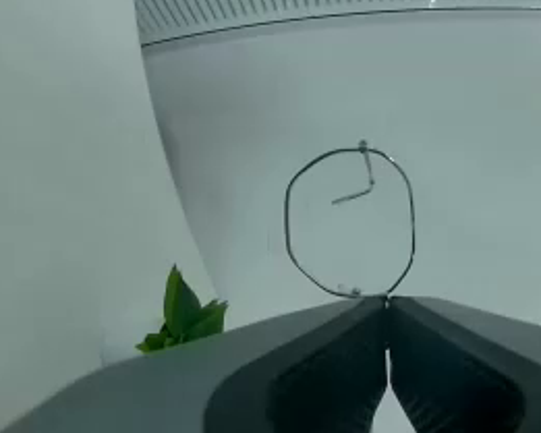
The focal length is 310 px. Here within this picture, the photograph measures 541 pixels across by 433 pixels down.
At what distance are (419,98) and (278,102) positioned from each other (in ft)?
0.937

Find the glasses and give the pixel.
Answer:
(291, 222)

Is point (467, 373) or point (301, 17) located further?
point (301, 17)

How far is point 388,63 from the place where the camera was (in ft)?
1.747

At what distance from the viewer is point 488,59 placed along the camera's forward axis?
469mm

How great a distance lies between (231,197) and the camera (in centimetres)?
68.9

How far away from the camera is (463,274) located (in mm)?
582

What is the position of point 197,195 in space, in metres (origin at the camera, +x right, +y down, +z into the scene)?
(-0.155, -0.042, 0.710)

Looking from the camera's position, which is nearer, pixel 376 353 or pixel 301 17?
pixel 376 353

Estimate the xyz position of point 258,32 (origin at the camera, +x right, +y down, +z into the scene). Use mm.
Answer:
(-47, -366, 588)

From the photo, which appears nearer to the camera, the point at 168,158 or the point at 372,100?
the point at 372,100

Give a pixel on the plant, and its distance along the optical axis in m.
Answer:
(181, 313), 0.391 m

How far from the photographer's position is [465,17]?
458 mm

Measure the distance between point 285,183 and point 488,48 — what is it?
1.687 ft

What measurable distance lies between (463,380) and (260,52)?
65.1cm

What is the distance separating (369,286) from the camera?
2.115ft

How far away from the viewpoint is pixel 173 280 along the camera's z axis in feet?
1.303

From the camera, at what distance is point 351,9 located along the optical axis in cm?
50.7

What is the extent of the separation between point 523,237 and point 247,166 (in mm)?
610
